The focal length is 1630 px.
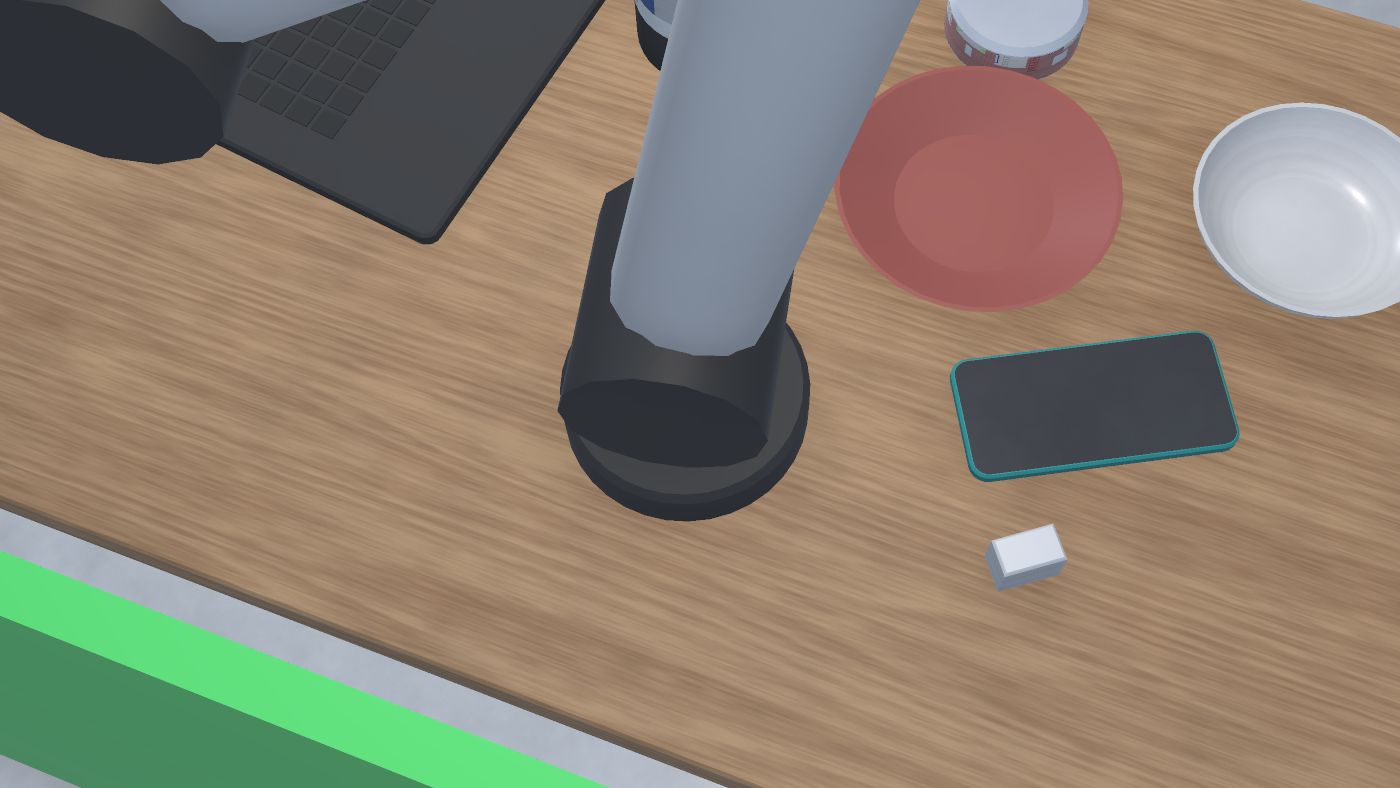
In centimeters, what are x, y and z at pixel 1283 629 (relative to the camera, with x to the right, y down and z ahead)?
(31.0, 12.5, 86.8)

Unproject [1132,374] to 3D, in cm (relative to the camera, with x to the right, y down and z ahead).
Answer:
(24.4, -1.1, 92.2)

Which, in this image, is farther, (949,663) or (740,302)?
(949,663)

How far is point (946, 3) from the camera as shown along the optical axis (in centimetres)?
104.0

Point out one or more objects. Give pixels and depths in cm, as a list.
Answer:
- block [1025, 557]: 85.7 cm
- plate [980, 189]: 97.9 cm

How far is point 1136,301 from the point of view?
37.40 inches

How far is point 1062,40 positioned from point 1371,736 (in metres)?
0.43

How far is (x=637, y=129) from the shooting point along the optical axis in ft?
3.30

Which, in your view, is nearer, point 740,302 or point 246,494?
point 740,302

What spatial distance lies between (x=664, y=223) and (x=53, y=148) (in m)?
0.52

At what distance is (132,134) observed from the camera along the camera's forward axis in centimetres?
64.5

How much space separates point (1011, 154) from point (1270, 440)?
0.748 ft

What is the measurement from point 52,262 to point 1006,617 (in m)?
0.59

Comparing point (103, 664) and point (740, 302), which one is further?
point (740, 302)

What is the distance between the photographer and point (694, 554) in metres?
0.89

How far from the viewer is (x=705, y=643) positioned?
871 mm

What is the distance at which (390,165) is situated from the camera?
38.76 inches

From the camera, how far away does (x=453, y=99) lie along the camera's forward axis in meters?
1.00
